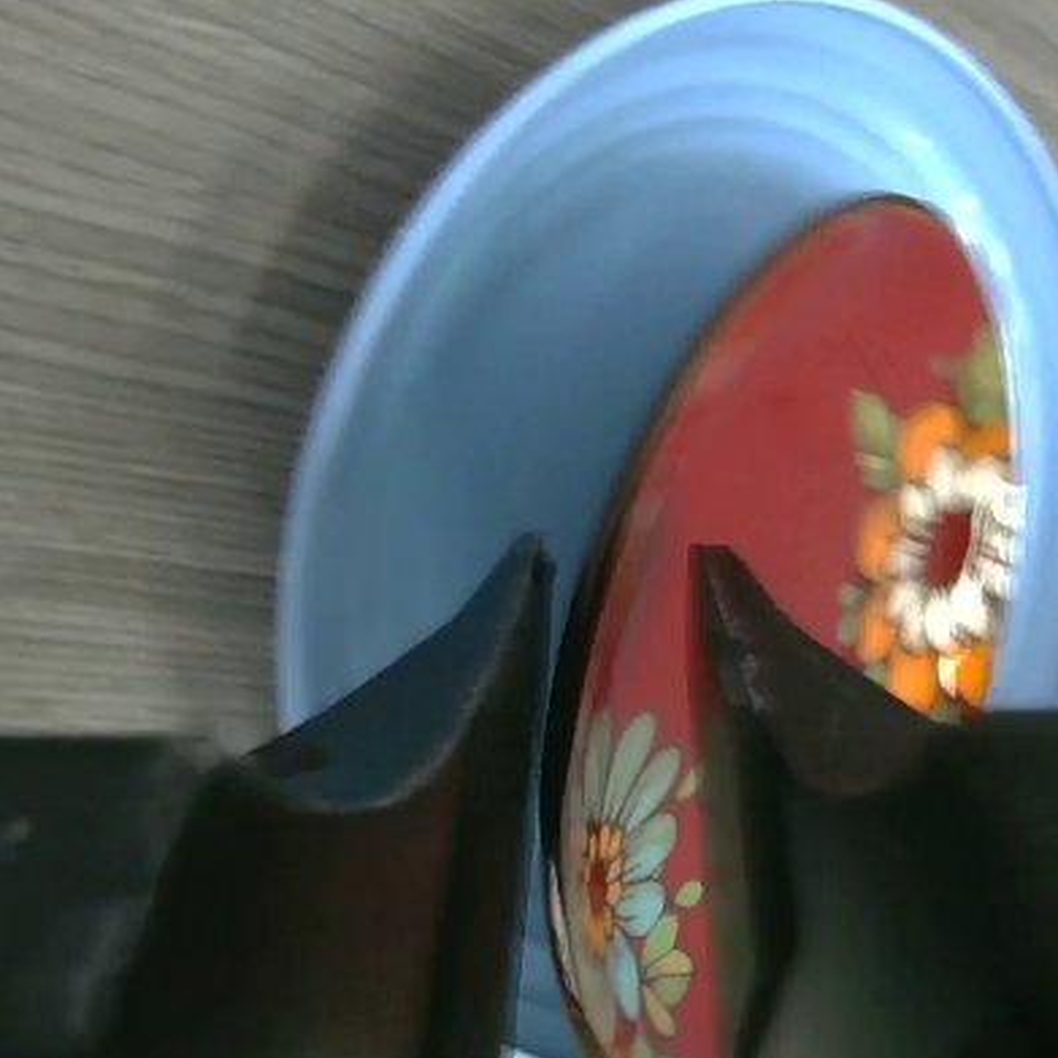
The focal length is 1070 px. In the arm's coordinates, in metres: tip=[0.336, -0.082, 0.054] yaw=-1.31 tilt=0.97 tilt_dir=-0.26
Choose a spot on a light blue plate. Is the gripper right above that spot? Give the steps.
Light blue plate: at (534, 307)
Where the gripper would land: (485, 524)
Offset right in the image ≈ 0.008 m
Offset up in the image ≈ 0.037 m
Image right, in the arm's axes = (cos(yaw), sin(yaw)) = (cos(-1.31), sin(-1.31)) = (0.258, -0.966)
Image up, in the arm's axes = (-sin(yaw), cos(yaw)) = (0.966, 0.258)
Move = offset right · image right + offset up · image up = 0.008 · (0.258, -0.966) + 0.037 · (0.966, 0.258) = (0.038, 0.002) m
Target = tip + move = (0.336, -0.082) + (0.038, 0.002) = (0.374, -0.080) m
Length of the move = √(0.038² + 0.002²) = 0.038 m
Lined up (within 0.02 m)? 0.038 ≥ 0.02, so no
